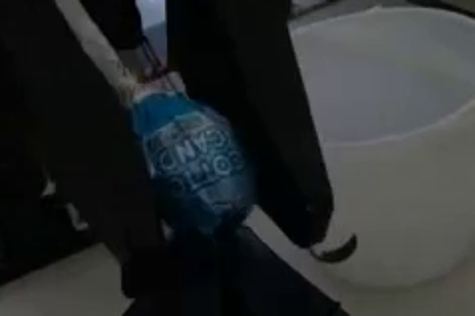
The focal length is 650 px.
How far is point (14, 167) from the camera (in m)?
0.461
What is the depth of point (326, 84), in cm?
42.7
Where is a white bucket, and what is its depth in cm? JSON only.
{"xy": [402, 140], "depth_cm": 30.3}
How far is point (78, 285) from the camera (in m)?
0.469
